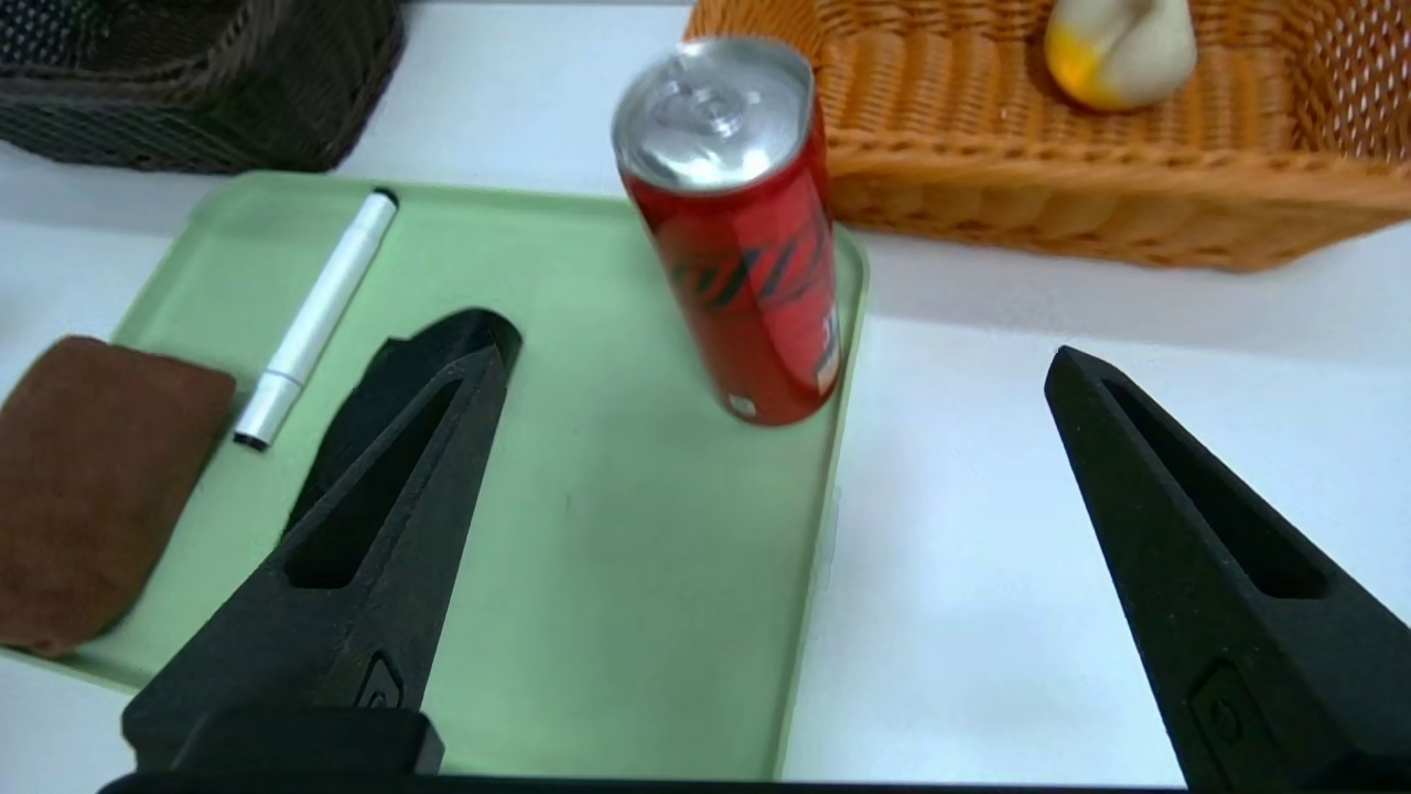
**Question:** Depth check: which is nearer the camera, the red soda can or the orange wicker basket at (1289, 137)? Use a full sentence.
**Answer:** Between the red soda can and the orange wicker basket at (1289, 137), the one more in the foreground is the red soda can.

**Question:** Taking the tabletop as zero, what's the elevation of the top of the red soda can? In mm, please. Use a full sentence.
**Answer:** Measured up from the tabletop, the highest point of the red soda can is at 154 mm.

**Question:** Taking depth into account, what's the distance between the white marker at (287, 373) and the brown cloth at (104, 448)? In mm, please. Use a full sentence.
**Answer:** The brown cloth at (104, 448) lies at a distance from the white marker at (287, 373) of about 76 mm.

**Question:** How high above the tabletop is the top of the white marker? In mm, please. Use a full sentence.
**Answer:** The top of the white marker is 16 mm above the tabletop.

